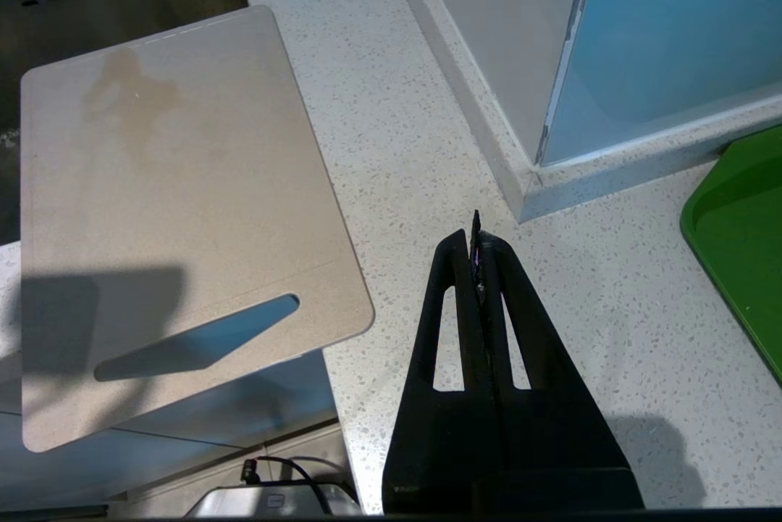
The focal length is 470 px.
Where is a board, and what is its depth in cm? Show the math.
Pixel: (168, 203)
Opposite edges: (21, 266), (323, 162)
Apparent span = √((323 − 21)² + (266 − 162)²) = 319 px
True span ≈ 24.8 cm
Depth = focal length × true span ÷ apparent span = 470 × 24.8 ÷ 319 = 36.5 cm
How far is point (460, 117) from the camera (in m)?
0.416
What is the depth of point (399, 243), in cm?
36.5
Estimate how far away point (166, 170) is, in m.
0.393
